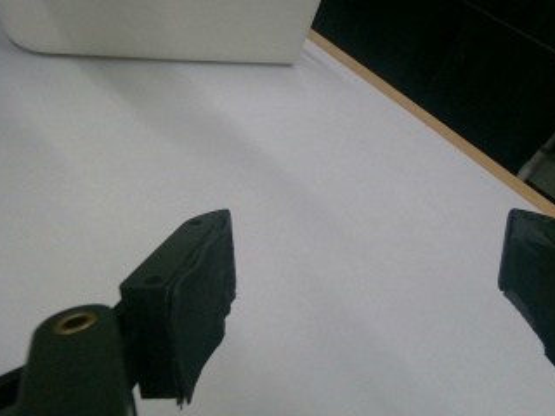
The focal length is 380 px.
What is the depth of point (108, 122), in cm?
24.6
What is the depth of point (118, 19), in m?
0.28
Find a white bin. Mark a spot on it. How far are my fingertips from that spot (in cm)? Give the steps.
Where the fingertips would meet: pixel (363, 229), depth ≈ 11.2 cm
White bin: pixel (153, 30), depth ≈ 30.6 cm
Forward = object depth − fingertip depth = 30.6 − 11.2 = 19.4 cm
Right of the fingertips ≈ -15.6 cm
Down from the fingertips ≈ -15.1 cm
Total distance = √(forward² + right² + down²) = √(19.4² + (-15.6)² + (-15.1)²) = 29.1 cm
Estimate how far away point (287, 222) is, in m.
0.24
